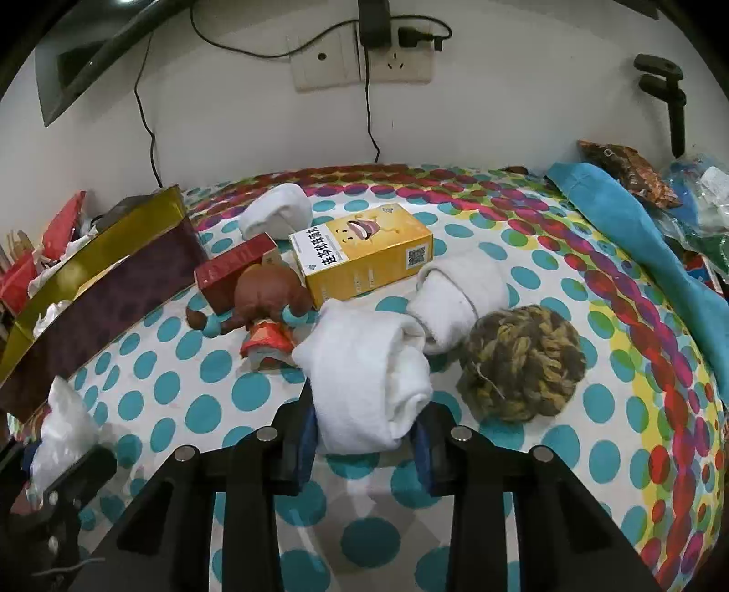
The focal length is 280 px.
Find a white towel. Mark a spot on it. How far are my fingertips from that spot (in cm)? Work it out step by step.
Where the fingertips would meet: pixel (366, 386), depth ≈ 12.9 cm
White towel: pixel (363, 360), depth ≈ 9.1 cm
Ahead = object depth − fingertip depth = 9.1 − 12.9 = -3.8 cm
Right of the fingertips ≈ -0.1 cm
Down from the fingertips ≈ -2.0 cm
Total distance = √(ahead² + right² + down²) = √((-3.8)² + (-0.1)² + (-2.0)²) = 4.3 cm
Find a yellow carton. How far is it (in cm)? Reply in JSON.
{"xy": [350, 255], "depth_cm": 16.4}
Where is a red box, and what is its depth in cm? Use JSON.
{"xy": [216, 278], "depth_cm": 16.7}
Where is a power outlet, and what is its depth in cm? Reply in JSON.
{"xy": [403, 68], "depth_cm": 23.9}
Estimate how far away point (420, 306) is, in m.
0.136
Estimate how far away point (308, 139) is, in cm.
33.0
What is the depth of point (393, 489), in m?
0.104
